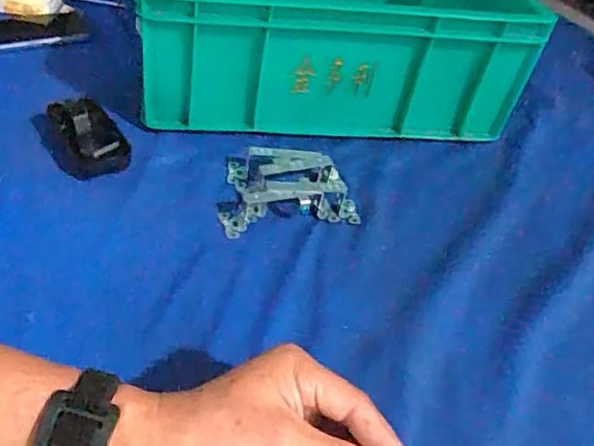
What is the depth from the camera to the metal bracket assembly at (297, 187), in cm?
53.7
